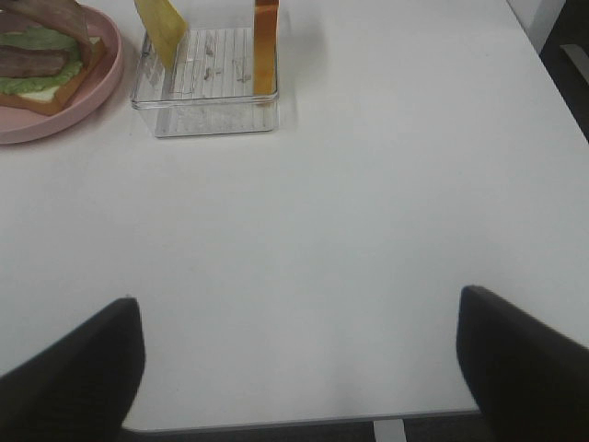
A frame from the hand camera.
> Do I correct left or right to get aligned with the plate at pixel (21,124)?
Left
> How far must the end effector move forward until its tips are level with the plate?
13.9 inches
